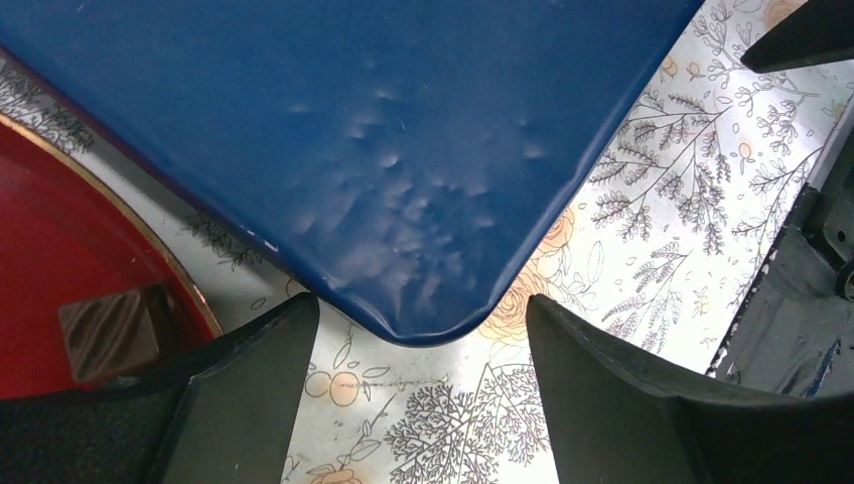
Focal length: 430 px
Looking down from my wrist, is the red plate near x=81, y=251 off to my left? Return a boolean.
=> True
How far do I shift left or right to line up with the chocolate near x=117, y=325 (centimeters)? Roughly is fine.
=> 9 cm left
